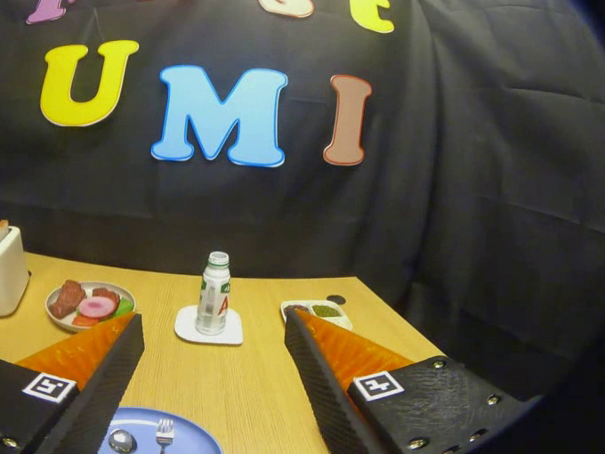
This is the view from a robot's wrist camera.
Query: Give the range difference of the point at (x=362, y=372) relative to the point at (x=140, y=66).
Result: About -0.363 m
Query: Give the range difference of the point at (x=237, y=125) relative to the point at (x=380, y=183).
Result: About -0.156 m
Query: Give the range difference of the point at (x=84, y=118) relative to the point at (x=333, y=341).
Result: About 0.327 m
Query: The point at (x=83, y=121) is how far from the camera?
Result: About 0.447 m
